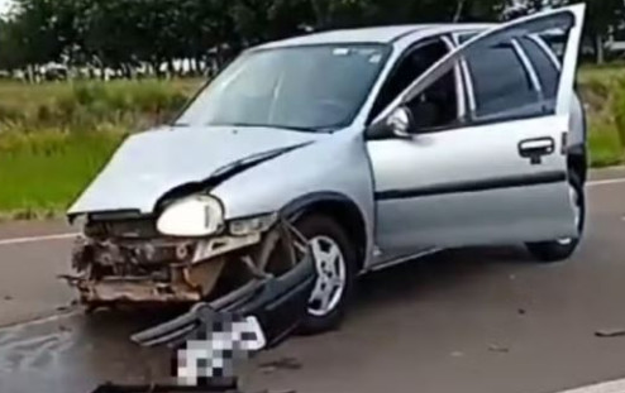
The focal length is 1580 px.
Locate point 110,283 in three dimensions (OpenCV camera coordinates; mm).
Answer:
(-1083, 468, 8486)

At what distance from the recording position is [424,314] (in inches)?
368

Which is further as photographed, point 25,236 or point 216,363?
point 25,236

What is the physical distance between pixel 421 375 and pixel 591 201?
25.7 feet

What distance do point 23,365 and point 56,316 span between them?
53.3 inches

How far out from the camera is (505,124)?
32.1ft

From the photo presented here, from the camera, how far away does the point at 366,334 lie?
8761mm

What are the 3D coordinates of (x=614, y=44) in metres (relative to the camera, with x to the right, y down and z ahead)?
(13.86, -6.97, 72.60)

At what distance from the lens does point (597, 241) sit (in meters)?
12.3

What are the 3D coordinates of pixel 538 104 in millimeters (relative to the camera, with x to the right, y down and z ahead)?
(1448, -592, 10139)

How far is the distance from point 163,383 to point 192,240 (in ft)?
3.03

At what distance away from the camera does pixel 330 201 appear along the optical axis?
8.75 m

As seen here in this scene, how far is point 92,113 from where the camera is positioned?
30758 mm

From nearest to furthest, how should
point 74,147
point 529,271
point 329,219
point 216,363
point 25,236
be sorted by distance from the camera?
1. point 216,363
2. point 329,219
3. point 529,271
4. point 25,236
5. point 74,147

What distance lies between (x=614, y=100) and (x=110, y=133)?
7492 mm

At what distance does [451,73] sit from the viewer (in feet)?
31.7

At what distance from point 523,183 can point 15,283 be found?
357 centimetres

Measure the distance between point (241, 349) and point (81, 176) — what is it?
37.6ft

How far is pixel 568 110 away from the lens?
33.3 ft

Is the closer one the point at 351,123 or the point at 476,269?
the point at 351,123

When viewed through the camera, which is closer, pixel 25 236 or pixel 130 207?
pixel 130 207

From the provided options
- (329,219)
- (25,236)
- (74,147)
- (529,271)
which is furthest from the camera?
(74,147)

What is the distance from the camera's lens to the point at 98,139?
69.9 ft
